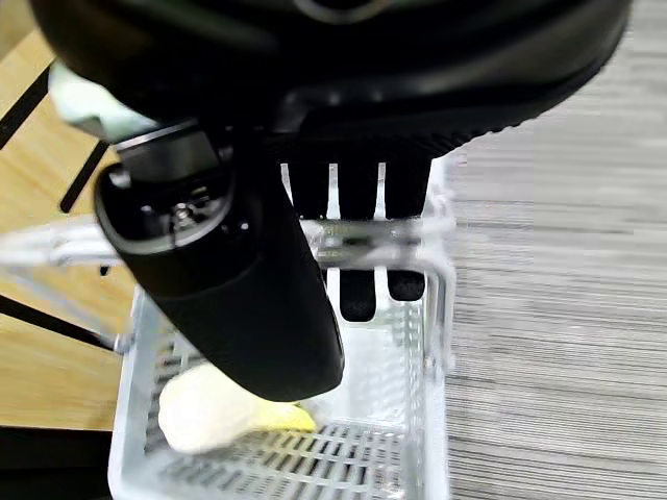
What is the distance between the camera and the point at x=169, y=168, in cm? 5.3
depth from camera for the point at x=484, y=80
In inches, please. 1.8
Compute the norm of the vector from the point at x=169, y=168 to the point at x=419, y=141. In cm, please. 4.7
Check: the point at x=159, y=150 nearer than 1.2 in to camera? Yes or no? No.
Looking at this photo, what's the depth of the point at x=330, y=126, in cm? 5.3
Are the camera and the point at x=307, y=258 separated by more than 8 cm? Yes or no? No.
